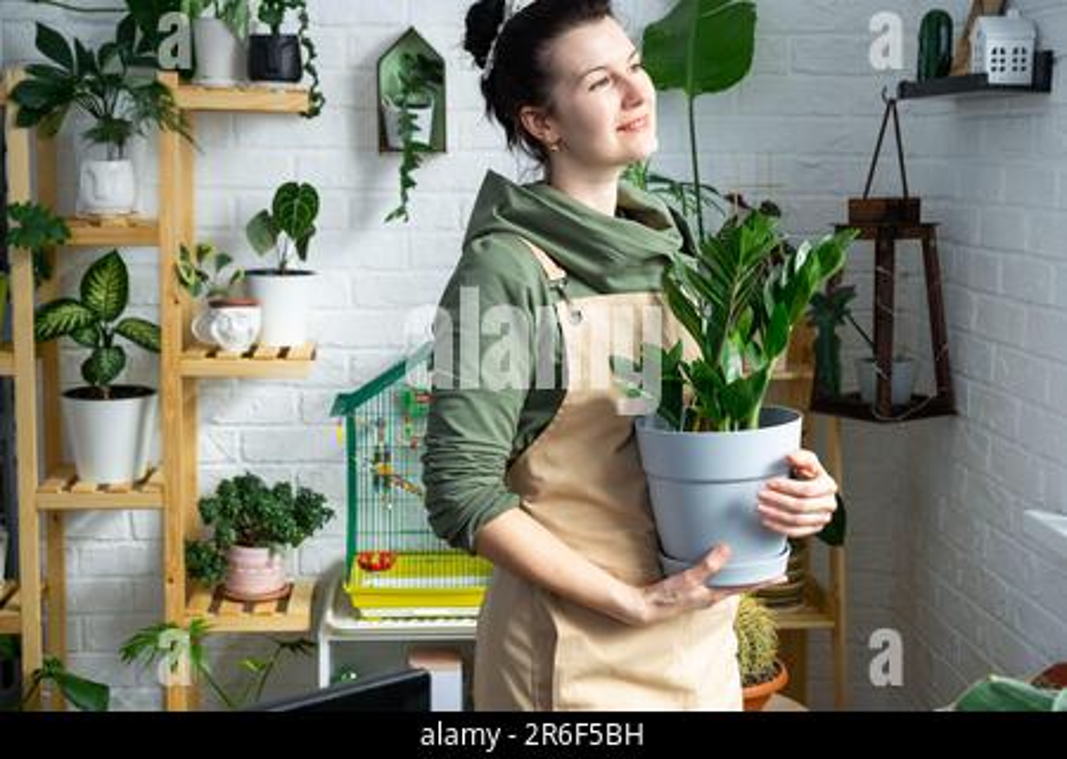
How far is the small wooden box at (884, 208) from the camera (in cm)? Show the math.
Endpoints: (847, 210), (920, 210)
Real size ~ 14.9 cm
Size in pixels = 920 - 847 = 73 px
Focal length ~ 1640 px
Distance = focal length * real size / size in pixels = 1640 * 14.9 / 73 = 334.7 cm
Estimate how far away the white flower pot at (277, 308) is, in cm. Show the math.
Endpoints: (280, 270), (280, 348)
Real size ~ 16.2 cm
Size in pixels = 348 - 270 = 78 px
Distance = focal length * real size / size in pixels = 1640 * 16.2 / 78 = 340.6 cm
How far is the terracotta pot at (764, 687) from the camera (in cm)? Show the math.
Endpoints: (743, 704), (788, 674)
Real size ~ 11.0 cm
Size in pixels = sqrt((788 - 743)**2 + (704 - 674)**2) = 54 px
Distance = focal length * real size / size in pixels = 1640 * 11.0 / 54 = 334.1 cm
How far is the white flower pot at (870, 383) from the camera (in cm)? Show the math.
Endpoints: (858, 380), (915, 380)
Real size ~ 11.9 cm
Size in pixels = 915 - 858 = 57 px
Distance = focal length * real size / size in pixels = 1640 * 11.9 / 57 = 342.4 cm
